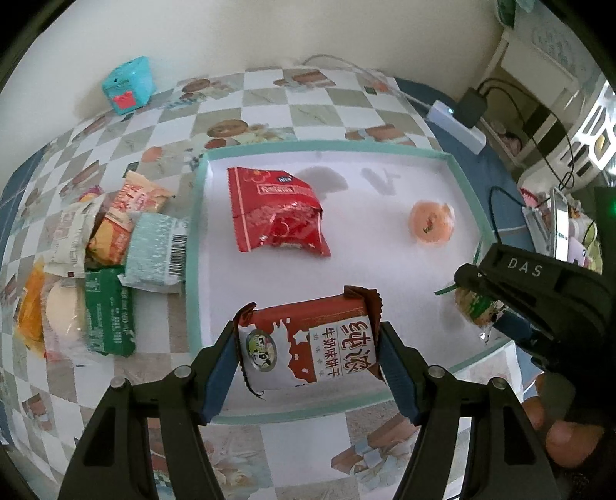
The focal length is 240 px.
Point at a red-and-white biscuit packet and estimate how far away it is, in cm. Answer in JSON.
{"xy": [308, 342], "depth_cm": 10.3}
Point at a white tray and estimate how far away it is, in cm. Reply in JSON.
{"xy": [465, 187], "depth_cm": 22.8}
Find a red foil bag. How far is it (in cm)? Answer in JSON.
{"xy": [277, 212], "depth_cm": 15.4}
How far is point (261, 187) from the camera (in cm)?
15.9
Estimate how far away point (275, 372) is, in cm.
10.2
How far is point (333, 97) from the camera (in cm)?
29.9
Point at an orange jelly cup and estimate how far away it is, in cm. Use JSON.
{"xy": [431, 221], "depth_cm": 19.5}
